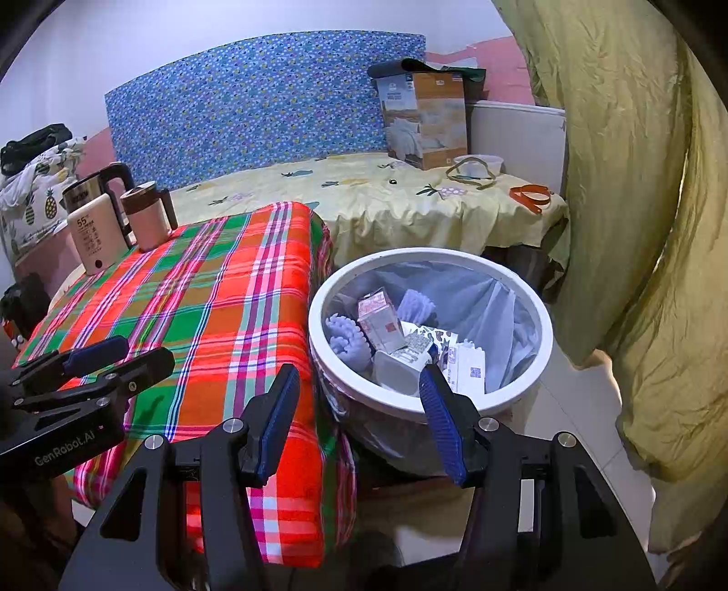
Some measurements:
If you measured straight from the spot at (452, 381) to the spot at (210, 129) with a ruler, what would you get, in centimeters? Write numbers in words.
one hundred sixty-six centimetres
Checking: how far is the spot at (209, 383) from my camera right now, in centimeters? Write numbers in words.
twenty centimetres
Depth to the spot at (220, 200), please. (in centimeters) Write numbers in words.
one hundred centimetres
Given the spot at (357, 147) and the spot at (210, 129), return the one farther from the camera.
the spot at (357, 147)
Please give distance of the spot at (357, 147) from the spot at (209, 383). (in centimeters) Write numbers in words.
one hundred sixty centimetres
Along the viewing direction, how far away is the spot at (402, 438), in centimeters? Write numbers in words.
twenty-one centimetres
